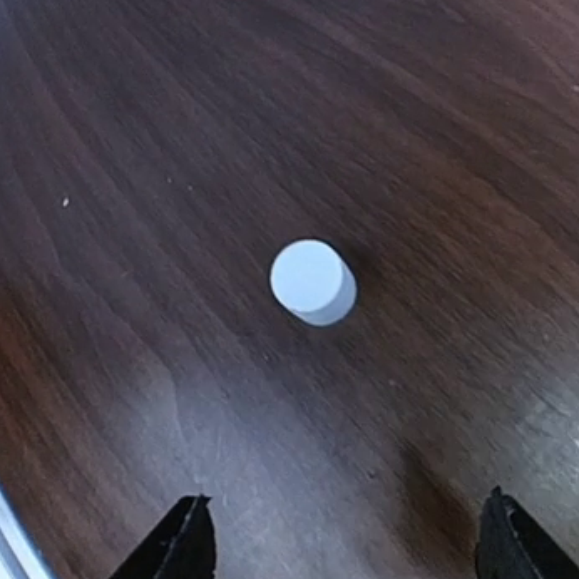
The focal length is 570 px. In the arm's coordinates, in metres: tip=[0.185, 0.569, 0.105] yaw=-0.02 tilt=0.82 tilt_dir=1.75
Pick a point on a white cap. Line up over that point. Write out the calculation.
White cap: at (312, 278)
Where the gripper would land: (401, 492)
Gap right in the picture: about -0.022 m
Gap up in the picture: about 0.067 m
Picture right, in the arm's axes = (cos(yaw), sin(yaw)) = (cos(-0.02), sin(-0.02)) = (1.000, -0.020)
Picture up, in the arm's axes = (-sin(yaw), cos(yaw)) = (0.020, 1.000)
Move = gap right * picture right + gap up * picture up = -0.022 * (1.000, -0.020) + 0.067 * (0.020, 1.000) = (-0.021, 0.067) m
Goal = tip + move = (0.185, 0.569) + (-0.021, 0.067) = (0.164, 0.636) m
Length of the move = sqrt((-0.021)^2 + 0.067^2) = 0.070 m
Lined up already (within 0.02 m)? 0.070 >= 0.02, so no
